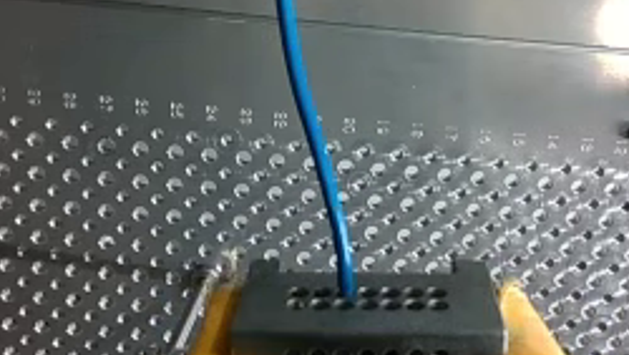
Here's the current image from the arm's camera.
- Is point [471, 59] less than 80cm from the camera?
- Yes.
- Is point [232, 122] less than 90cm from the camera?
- Yes.
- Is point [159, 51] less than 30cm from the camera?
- No.
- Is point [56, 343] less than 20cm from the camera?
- No.
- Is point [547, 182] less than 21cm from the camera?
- No.
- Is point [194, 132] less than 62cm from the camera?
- Yes.
